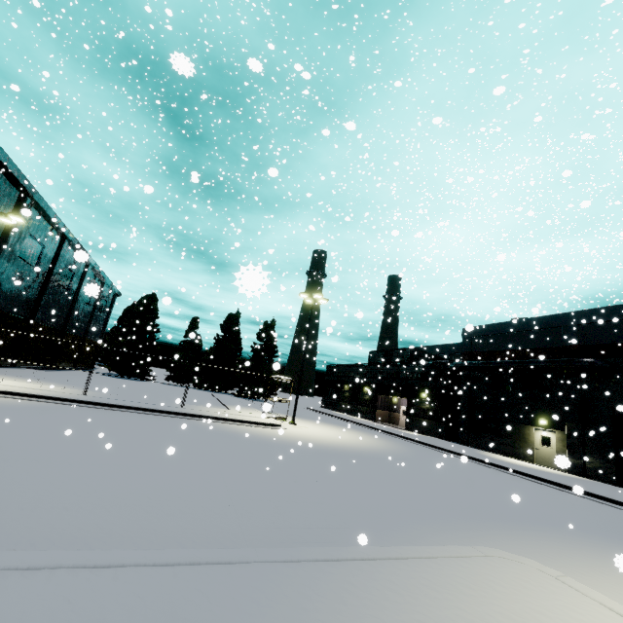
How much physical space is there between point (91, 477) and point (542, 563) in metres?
9.90

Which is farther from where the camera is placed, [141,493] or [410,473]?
[410,473]

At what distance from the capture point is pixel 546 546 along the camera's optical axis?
7.43 metres

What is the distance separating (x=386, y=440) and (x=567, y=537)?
52.0ft

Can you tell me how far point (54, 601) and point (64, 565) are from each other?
568mm

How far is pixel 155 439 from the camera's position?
38.2ft

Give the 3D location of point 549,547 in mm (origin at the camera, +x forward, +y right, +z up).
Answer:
(7398, 5653, -5607)

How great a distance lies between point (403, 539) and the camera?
6488 mm

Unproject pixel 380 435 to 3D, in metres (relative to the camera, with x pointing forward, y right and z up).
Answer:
(26.30, 5.79, -10.48)

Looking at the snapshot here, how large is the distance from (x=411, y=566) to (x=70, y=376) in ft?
130

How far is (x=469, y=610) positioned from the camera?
3994 millimetres

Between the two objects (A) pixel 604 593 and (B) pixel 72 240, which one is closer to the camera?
(A) pixel 604 593

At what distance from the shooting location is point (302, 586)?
154 inches

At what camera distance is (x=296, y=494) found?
8.20 metres

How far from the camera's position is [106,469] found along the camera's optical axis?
7672 mm

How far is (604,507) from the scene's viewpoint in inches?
503

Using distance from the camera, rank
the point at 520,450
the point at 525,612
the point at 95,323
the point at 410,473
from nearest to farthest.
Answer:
the point at 525,612 < the point at 410,473 < the point at 520,450 < the point at 95,323

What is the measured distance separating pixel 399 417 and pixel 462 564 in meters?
36.9

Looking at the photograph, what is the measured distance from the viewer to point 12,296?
1184 inches

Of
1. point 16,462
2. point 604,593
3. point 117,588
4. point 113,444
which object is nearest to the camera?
point 117,588

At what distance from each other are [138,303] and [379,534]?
64959 millimetres

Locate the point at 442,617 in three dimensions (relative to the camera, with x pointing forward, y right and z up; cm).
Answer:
(377, 159, -371)

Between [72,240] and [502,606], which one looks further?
[72,240]
